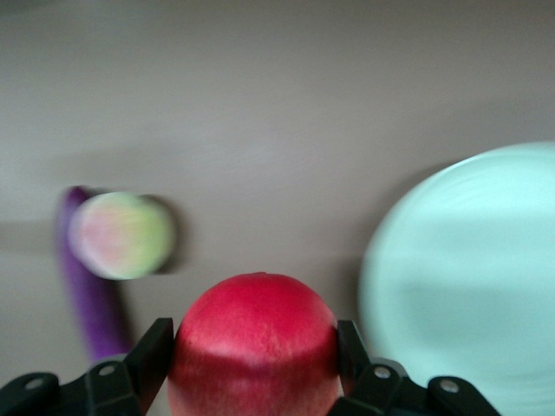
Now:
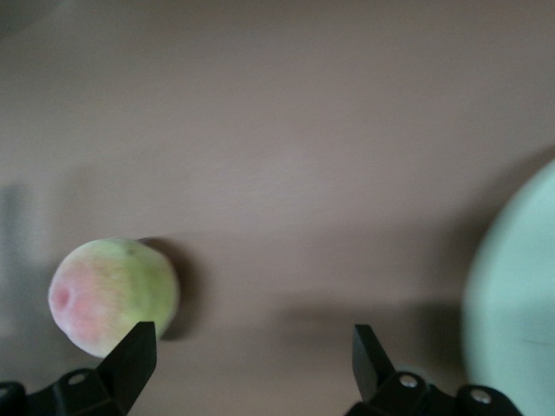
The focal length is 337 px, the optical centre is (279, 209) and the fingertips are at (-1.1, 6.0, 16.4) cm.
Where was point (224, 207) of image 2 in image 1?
[209, 179]
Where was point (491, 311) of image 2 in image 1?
[378, 265]
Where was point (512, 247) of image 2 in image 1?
[398, 226]
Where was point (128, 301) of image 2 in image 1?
[136, 240]
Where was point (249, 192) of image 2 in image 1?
[230, 170]
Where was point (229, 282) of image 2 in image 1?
[208, 234]
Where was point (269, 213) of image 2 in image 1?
[243, 186]
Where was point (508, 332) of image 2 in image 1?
[388, 280]
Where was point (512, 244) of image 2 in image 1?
[398, 224]
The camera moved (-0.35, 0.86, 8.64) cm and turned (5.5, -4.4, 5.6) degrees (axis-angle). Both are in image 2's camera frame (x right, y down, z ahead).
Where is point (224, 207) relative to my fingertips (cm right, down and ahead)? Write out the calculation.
Match in image 1: (209, 179)
Lens distortion: small
Without the rotation = (209, 179) rotated by (-5.5, 4.4, -5.6) degrees = (235, 217)
Parallax in x = 235 − 224 = 11 px
Pixels from centre = 235 − 279 = -44 px
Depth = (focal length × move right − pixels from centre × move ahead) ÷ parallax = (337 × (-0.35) − (-44) × 8.64) ÷ 11 = (-117.95 − (-380.16)) ÷ 11 = 262.21 ÷ 11 = 23.8 cm
Right of the camera = (x − centre x) × depth ÷ focal length = (224 − 279) × 23.8 ÷ 337 = -3.9 cm
Down from the camera = (y − centre y) × depth ÷ focal length = (207 − 209) × 23.8 ÷ 337 = -0.1 cm
Offset = (right, down, depth) − fingertips = (-3.9, -0.1, 23.8) − (-1.1, 6.0, 16.4) = (-2.8, -6.1, 7.4) cm
If I closed now, would that point be between the fingertips? no
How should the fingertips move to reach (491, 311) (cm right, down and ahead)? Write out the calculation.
Match in image 1: (378, 265)
Lens distortion: small
Without the rotation = (378, 265) rotated by (-5.5, 4.4, -5.6) degrees = (416, 289)
Parallax in x = 416 − 491 = -75 px
Pixels from centre = 416 − 279 = 137 px
Depth = (focal length × move right − pixels from centre × move ahead) ÷ parallax = (337 × (-0.35) − 137 × 8.64) ÷ (-75) = (-117.95 − 1183.68) ÷ (-75) = -1301.63 ÷ (-75) = 17.4 cm
Right of the camera = (x − centre x) × depth ÷ focal length = (491 − 279) × 17.4 ÷ 337 = 10.9 cm
Down from the camera = (y − centre y) × depth ÷ focal length = (311 − 209) × 17.4 ÷ 337 = 5.3 cm
Offset = (right, down, depth) − fingertips = (10.9, 5.3, 17.4) − (-1.1, 6.0, 16.4) = (12.0, -0.7, 1.0) cm
If I closed now, would that point be between the fingertips? no
